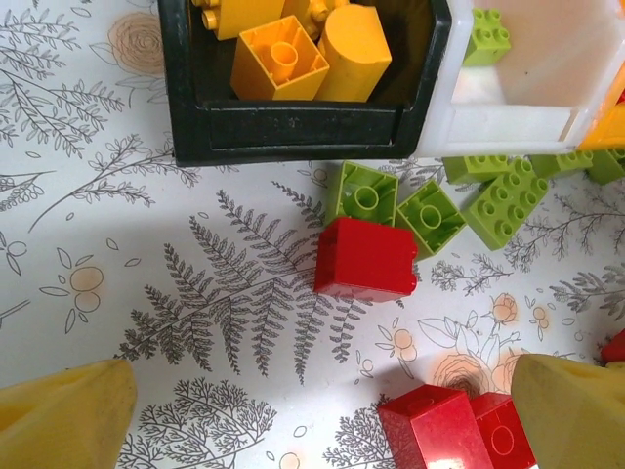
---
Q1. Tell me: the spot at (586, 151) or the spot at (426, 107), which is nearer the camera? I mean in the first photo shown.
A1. The spot at (426, 107)

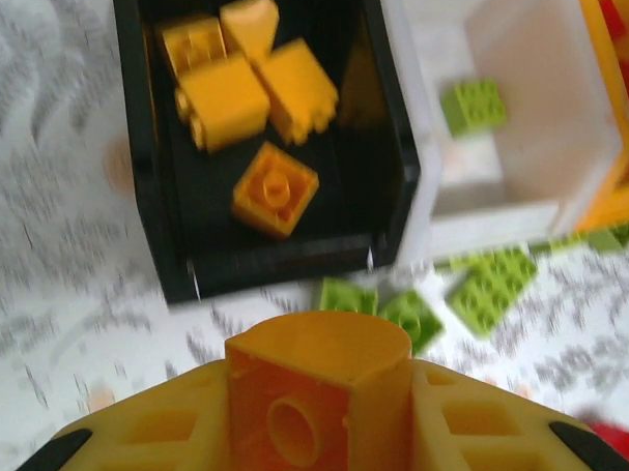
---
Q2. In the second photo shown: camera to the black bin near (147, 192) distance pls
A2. About 15.2 centimetres

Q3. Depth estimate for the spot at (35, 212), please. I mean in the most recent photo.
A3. About 21.2 centimetres

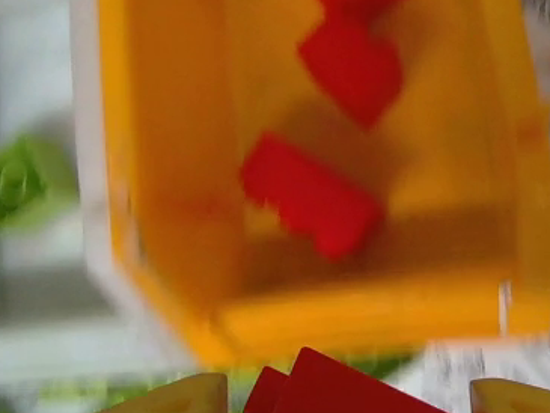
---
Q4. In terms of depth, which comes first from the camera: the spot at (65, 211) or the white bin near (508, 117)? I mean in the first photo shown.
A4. The spot at (65, 211)

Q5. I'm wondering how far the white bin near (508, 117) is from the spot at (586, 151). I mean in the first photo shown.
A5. About 8.5 centimetres

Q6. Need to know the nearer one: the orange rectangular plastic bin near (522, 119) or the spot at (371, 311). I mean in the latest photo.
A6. The orange rectangular plastic bin near (522, 119)

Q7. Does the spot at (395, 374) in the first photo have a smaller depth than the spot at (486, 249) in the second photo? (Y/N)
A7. Y

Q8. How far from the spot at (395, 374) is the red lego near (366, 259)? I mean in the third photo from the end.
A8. About 6.7 centimetres

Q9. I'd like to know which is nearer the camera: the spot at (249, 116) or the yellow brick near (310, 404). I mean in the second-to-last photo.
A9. The yellow brick near (310, 404)

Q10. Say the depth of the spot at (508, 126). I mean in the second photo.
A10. About 27.4 centimetres

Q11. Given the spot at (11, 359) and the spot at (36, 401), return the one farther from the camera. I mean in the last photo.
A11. The spot at (36, 401)

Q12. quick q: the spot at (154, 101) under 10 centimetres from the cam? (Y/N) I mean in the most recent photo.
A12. N

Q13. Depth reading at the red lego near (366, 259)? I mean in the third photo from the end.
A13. About 17.3 centimetres

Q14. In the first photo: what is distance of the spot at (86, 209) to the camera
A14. About 17.3 centimetres

